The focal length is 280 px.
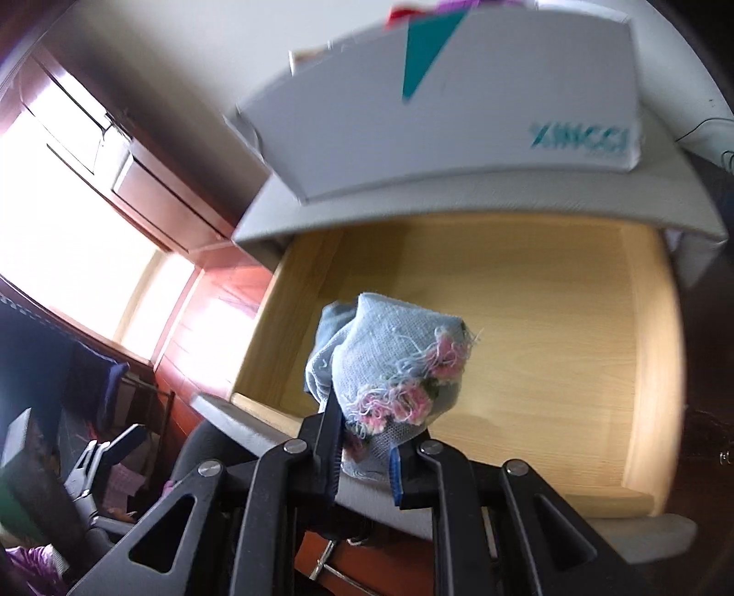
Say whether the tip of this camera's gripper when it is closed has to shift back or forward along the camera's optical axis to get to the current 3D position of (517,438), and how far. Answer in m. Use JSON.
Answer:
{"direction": "forward", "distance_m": 0.050}

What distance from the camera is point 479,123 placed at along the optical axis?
0.433 ft

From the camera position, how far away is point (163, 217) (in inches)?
42.48

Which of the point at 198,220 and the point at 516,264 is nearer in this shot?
the point at 516,264

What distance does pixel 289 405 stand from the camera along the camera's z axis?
1.016 ft

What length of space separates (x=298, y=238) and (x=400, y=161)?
0.618 feet

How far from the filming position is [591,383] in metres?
0.16

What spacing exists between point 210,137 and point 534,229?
3.200 feet

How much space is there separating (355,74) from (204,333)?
4.618 ft

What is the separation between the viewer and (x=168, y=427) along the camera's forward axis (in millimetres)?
1095

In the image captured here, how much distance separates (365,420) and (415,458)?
2.0cm

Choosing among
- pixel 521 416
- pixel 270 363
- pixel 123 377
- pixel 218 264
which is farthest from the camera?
pixel 218 264

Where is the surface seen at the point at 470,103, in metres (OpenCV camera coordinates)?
(0.063, -0.124, 0.121)

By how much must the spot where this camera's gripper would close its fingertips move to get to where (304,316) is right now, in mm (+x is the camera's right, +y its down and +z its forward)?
(-74, -36, 222)

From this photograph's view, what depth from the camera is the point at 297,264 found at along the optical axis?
0.34m

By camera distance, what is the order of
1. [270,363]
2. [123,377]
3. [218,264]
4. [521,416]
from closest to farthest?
[521,416] < [270,363] < [123,377] < [218,264]

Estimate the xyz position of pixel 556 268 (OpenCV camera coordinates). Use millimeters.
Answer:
(179, -44, 215)

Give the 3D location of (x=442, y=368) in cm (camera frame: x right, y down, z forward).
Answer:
(2.4, 1.6, 8.4)

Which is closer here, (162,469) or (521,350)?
(521,350)

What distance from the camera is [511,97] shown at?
0.350 ft

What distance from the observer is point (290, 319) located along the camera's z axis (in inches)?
13.18

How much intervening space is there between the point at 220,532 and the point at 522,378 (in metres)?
0.22

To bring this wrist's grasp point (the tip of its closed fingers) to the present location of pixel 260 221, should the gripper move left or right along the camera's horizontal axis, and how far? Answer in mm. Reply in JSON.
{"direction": "left", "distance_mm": 113}

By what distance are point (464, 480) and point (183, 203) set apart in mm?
1247

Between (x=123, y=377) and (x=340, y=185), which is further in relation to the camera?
(x=123, y=377)

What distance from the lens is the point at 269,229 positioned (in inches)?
10.43

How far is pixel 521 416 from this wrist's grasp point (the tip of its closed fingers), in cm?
14.1
